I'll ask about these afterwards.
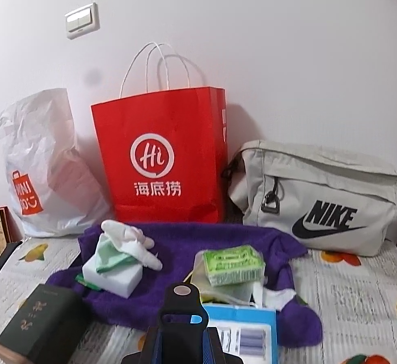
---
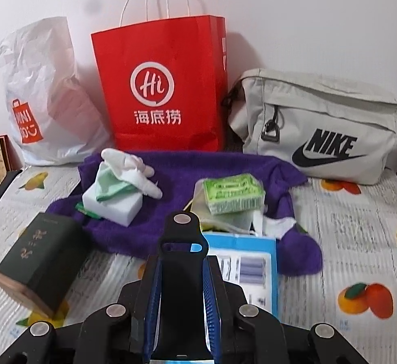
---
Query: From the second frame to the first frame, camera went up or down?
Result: up
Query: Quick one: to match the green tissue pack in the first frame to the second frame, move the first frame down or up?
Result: up
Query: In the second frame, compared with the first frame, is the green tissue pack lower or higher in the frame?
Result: higher
